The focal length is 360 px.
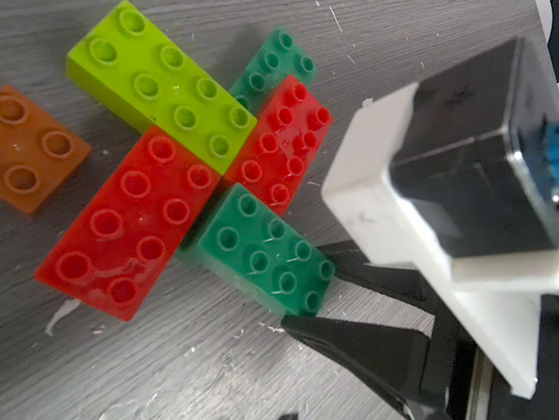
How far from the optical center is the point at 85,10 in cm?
18.9

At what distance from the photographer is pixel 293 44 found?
0.208 metres

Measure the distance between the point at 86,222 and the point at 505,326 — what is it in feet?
0.448

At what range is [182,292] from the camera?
189 mm

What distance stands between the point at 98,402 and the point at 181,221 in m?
0.083

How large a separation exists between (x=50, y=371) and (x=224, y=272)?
0.074 m

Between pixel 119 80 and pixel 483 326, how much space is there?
14.6cm

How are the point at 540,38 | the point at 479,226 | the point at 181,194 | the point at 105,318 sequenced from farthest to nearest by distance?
1. the point at 540,38
2. the point at 105,318
3. the point at 181,194
4. the point at 479,226

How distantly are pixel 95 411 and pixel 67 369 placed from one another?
0.020 metres

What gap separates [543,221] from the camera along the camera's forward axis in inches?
2.28

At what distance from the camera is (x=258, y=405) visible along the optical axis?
0.199m

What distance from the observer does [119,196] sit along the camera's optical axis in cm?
14.4

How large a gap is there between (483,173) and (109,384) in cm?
17.3

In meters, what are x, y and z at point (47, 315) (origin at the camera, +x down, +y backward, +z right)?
(0.040, -0.165, -0.089)

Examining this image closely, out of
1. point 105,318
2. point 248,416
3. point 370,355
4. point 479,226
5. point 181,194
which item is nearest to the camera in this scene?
point 479,226

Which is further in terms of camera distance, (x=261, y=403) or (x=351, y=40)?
(x=351, y=40)

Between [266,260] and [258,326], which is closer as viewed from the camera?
[266,260]

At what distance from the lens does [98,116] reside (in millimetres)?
185

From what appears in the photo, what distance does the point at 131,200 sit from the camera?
0.144 meters

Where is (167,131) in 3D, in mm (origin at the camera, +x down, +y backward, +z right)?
(-28, -154, -41)

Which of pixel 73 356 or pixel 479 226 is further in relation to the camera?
pixel 73 356

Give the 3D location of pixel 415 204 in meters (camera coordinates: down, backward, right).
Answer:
(-0.001, -0.072, 0.028)

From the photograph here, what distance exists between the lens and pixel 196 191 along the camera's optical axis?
0.508ft
